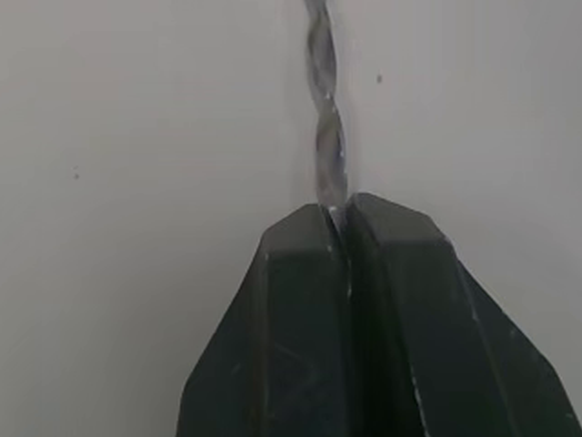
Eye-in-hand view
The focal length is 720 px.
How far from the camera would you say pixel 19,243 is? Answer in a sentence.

The depth is 10.0 cm.

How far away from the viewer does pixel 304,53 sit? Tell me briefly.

11.2 cm.

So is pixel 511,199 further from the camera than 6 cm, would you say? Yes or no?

Yes.

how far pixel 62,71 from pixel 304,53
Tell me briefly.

3.9 cm

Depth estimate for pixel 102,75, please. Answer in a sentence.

Pixel 102,75 sits about 11.3 cm away.

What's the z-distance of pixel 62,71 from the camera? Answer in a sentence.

It's 11.4 cm away.

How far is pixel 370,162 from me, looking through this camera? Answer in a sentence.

It's about 10.2 cm away.

